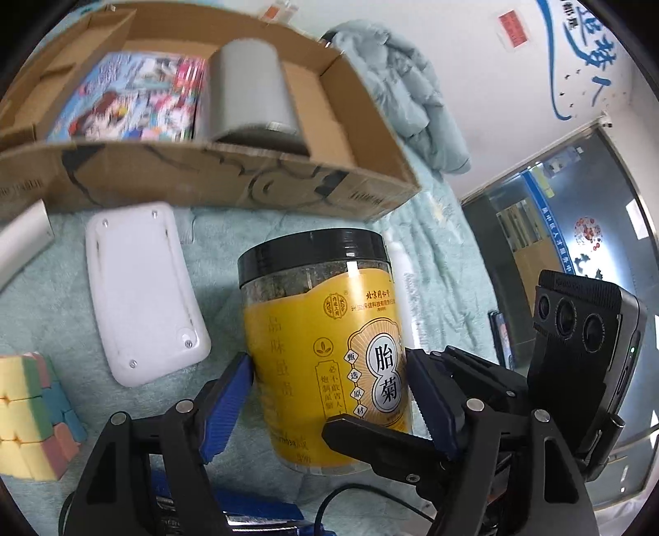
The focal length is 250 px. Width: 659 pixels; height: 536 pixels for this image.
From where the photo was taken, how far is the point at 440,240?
396 millimetres

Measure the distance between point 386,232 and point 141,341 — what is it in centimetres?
28.8

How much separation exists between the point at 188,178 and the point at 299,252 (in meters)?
0.102

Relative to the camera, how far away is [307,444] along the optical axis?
9.8 cm

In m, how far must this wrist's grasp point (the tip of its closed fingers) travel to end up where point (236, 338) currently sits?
0.071

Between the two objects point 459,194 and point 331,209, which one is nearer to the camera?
point 331,209

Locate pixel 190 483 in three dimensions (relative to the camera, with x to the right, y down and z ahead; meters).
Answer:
(-0.036, 0.051, 0.043)

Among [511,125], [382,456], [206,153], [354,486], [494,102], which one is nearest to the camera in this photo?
[382,456]

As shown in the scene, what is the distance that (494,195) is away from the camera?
2008mm

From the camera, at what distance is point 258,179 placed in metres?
0.163

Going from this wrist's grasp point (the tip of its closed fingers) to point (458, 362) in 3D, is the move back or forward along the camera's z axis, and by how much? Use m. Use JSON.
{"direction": "forward", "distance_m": 0.024}

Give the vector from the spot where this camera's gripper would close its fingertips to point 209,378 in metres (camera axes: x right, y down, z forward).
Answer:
(-0.077, 0.024, 0.011)

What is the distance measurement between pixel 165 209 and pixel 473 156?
6.714 ft

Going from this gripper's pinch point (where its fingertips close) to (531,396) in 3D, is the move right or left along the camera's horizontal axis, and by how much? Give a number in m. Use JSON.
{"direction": "right", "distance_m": 0.128}

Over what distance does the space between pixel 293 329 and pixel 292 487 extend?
13.6 centimetres

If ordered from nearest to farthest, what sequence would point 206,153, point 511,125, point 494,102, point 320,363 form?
point 320,363 < point 206,153 < point 494,102 < point 511,125

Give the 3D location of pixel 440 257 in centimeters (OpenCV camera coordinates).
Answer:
(17.8, -4.7, 37.9)

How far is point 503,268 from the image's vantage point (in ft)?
6.678

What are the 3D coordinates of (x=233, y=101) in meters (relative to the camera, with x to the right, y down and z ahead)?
(-0.065, -0.124, 0.128)

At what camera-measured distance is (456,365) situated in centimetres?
15.0

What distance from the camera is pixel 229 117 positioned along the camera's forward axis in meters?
0.123

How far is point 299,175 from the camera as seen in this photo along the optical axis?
0.172 m

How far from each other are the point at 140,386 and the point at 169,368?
0.028 meters

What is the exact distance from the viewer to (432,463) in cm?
7.0

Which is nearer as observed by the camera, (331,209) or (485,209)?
(331,209)

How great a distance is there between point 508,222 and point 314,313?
2.601m

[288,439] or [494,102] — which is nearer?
[288,439]
